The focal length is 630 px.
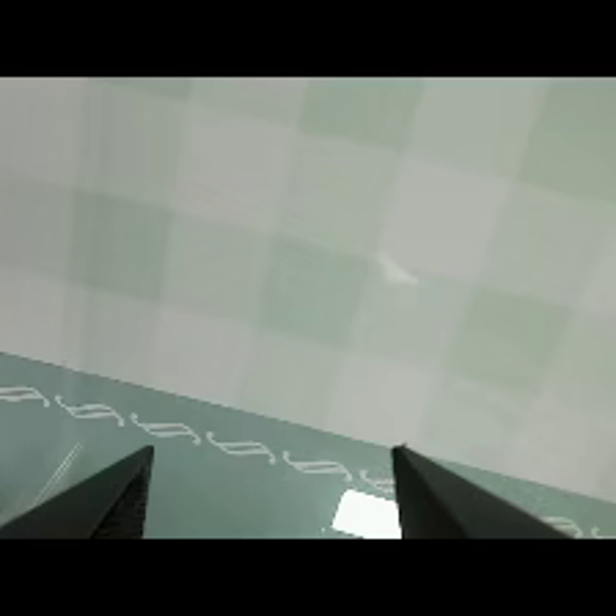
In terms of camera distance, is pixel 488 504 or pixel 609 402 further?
pixel 609 402

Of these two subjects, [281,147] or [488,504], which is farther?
[281,147]

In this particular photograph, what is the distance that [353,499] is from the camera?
0.306 meters

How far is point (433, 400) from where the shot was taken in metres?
0.281

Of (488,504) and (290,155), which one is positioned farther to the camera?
(290,155)

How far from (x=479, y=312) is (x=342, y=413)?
75 mm

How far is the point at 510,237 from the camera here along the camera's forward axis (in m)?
0.249

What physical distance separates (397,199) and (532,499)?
156mm

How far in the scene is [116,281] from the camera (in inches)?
10.81

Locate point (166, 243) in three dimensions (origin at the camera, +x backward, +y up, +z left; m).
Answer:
(-0.265, 0.042, 0.042)

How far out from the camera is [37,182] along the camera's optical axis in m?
0.260

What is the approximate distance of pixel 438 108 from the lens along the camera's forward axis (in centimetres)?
23.2

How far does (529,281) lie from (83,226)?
7.29 inches

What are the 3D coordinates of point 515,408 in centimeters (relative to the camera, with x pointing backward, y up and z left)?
(-27.8, -2.9, -10.9)

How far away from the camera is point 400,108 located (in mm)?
234

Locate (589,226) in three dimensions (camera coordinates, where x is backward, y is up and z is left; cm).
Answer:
(-24.4, 4.5, -12.4)

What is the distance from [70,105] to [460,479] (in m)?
0.197

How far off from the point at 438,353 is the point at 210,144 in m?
0.129

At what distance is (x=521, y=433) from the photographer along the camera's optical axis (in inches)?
11.13

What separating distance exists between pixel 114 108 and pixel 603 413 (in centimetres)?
24.0

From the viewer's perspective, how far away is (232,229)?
10.21 inches
